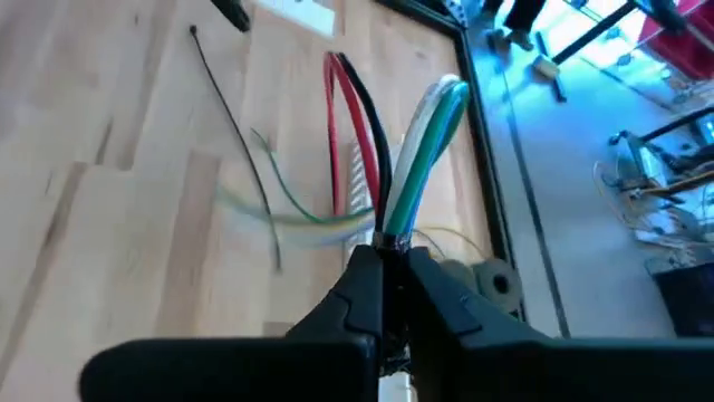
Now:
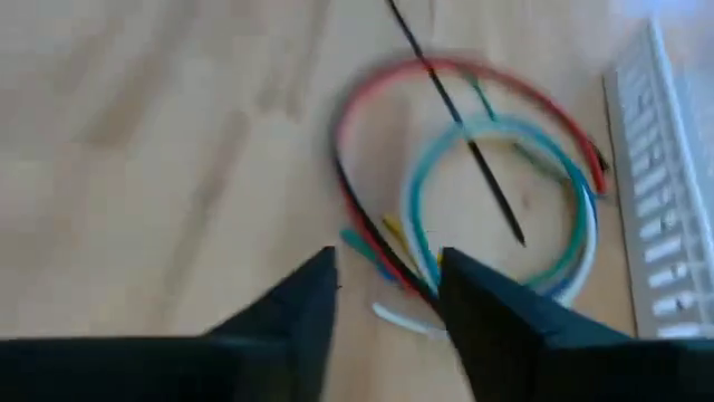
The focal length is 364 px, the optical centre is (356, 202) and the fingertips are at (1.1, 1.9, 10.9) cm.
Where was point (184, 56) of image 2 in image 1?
[19, 101]
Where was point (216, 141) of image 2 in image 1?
[57, 187]
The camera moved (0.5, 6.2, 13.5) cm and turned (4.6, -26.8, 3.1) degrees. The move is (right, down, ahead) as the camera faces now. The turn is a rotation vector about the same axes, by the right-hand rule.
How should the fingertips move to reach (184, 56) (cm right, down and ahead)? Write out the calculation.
Same point in image 1: (19, 101)
Lens distortion: small
With the camera's turn undone = (19, 101) rotated by (-4.6, 26.8, -3.1) degrees = (251, 162)
Disparity in y = 162 − 56 = 106 px
Pixels from centre = 162 − 202 = -40 px
Depth = (focal length × move down − pixels from centre × move ahead) ÷ disparity = (364 × 6.2 − (-40) × 13.5) ÷ 106 = (2256.8 − (-540)) ÷ 106 = 2796.8 ÷ 106 = 26.4 cm
Right of the camera ≈ -12.6 cm
Down from the camera ≈ -10.7 cm
From the fingertips = (right, down, depth) − fingertips = (-12.6, -10.7, 26.4) − (1.1, 1.9, 10.9) = (-13.7, -12.6, 15.5) cm
Would closing now pinch that exact spot? no
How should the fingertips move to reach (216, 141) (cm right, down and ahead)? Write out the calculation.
Same point in image 1: (57, 187)
Lens distortion: small
With the camera's turn undone = (57, 187) rotated by (-4.6, 26.8, -3.1) degrees = (275, 226)
Disparity in y = 226 − 141 = 85 px
Pixels from centre = 226 − 202 = 24 px
Depth = (focal length × move down − pixels from centre × move ahead) ÷ disparity = (364 × 6.2 − 24 × 13.5) ÷ 85 = (2256.8 − 324) ÷ 85 = 1932.8 ÷ 85 = 22.7 cm
Right of the camera = (x − centre x) × depth ÷ focal length = (216 − 356) × 22.7 ÷ 364 = -8.7 cm
Down from the camera = (y − centre y) × depth ÷ focal length = (141 − 202) × 22.7 ÷ 364 = -3.8 cm
From the fingertips = (right, down, depth) − fingertips = (-8.7, -3.8, 22.7) − (1.1, 1.9, 10.9) = (-9.8, -5.7, 11.8) cm
Would closing now pinch that exact spot? no
